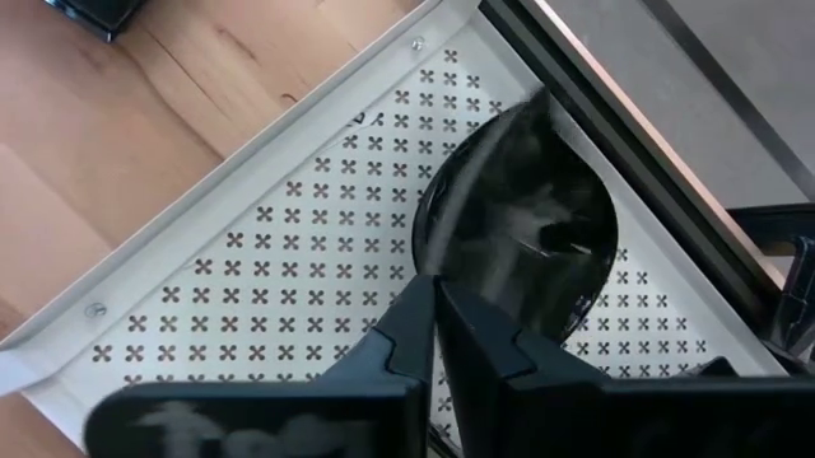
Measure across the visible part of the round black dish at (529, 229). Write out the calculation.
Physical span ≈ 8.0 cm
Opposite edges: (443, 163), (615, 251)
Apparent span = √((615 - 443)² + (251 - 163)²) = 193 px
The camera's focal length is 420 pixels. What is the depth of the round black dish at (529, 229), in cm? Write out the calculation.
Depth = focal length · physical span / apparent span = 420 · 8.0 / 193 = 17.4 cm
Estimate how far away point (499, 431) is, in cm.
6.3
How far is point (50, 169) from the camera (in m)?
0.160
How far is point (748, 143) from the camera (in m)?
1.296
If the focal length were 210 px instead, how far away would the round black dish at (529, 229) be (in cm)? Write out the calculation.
Depth = focal length · physical span / apparent span = 210 · 8.0 / 193 = 8.7 cm
